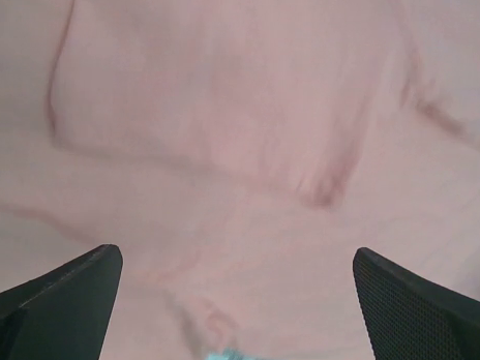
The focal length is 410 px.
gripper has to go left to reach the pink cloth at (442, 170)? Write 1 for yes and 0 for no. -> 0
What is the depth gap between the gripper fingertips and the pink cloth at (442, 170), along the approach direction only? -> 5.5 inches.
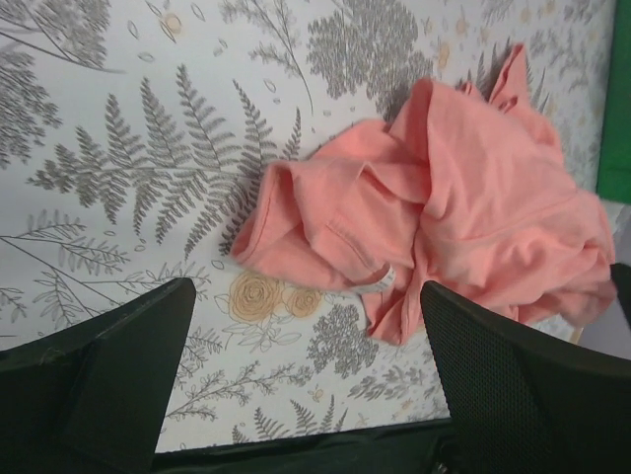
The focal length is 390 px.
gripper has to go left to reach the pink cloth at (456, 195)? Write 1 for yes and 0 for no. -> 0
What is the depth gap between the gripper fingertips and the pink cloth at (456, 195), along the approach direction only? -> 4.1 inches.
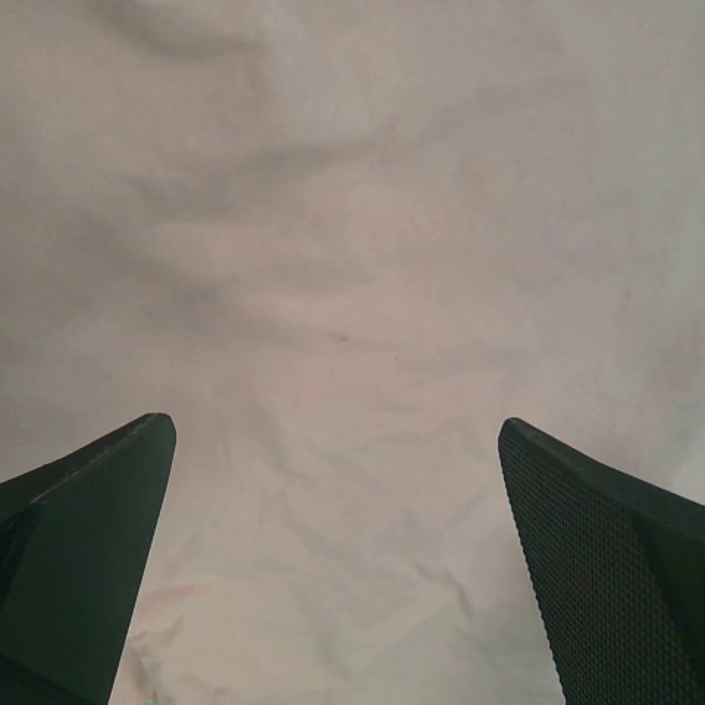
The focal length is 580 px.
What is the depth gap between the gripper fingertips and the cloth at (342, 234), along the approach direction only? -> 3.8 inches.
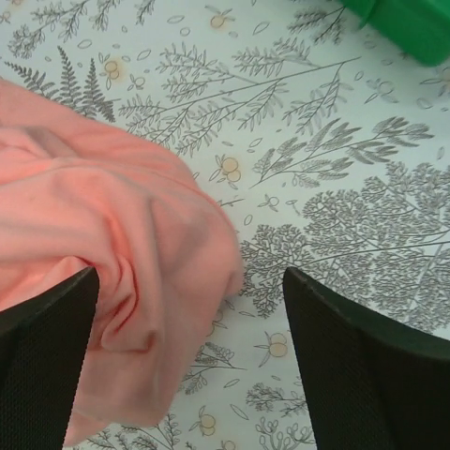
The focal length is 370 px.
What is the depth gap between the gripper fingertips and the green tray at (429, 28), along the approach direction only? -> 4.3 inches.
